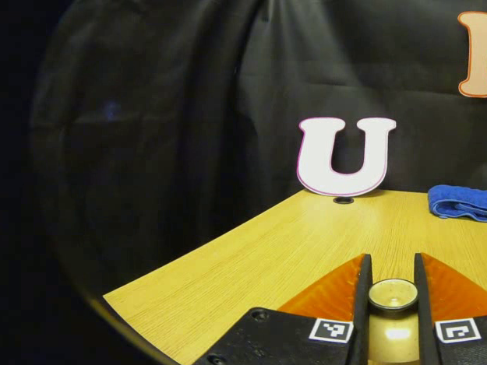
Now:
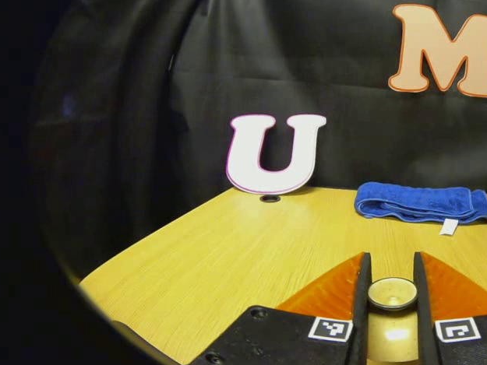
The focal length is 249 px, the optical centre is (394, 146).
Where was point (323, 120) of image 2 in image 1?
[393, 123]
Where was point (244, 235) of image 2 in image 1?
[323, 234]
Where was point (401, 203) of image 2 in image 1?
[475, 204]
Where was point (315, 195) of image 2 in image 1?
[388, 197]
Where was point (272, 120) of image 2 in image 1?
[342, 123]
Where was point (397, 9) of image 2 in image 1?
[461, 17]
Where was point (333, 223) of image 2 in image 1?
[408, 224]
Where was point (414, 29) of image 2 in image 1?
[479, 36]
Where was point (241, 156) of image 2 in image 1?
[312, 159]
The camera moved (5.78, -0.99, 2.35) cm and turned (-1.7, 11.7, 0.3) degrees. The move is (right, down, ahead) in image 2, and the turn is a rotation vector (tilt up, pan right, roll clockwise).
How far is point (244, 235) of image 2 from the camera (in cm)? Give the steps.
Same point in image 1: (323, 234)
Lens distortion: too large to triangulate
Depth ≈ 35.3 cm
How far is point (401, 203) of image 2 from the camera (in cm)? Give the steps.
Same point in image 1: (475, 204)
Lens distortion: too large to triangulate
Depth ≈ 55.7 cm
